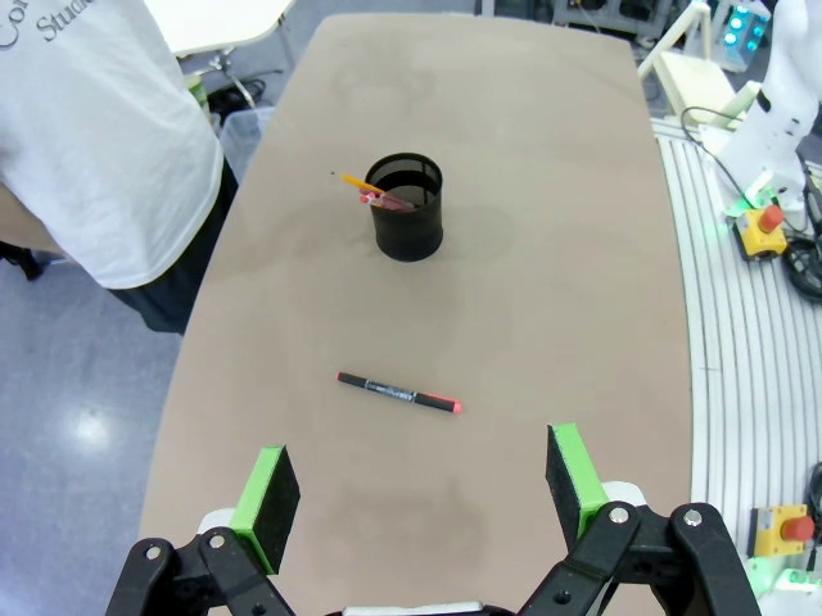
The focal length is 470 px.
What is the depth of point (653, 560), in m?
0.09
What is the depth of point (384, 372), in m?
0.50
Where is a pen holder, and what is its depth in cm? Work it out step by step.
Pixel: (409, 236)
Endpoints: (399, 155), (418, 259)
Size in the image = sqrt((418 - 399)^2 + (259 - 155)^2) = 106 px
Actual size: about 12.4 cm
Distance = focal length * actual size / size in the image = 470 * 12.4 / 106 = 55.0 cm
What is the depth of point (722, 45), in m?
2.01
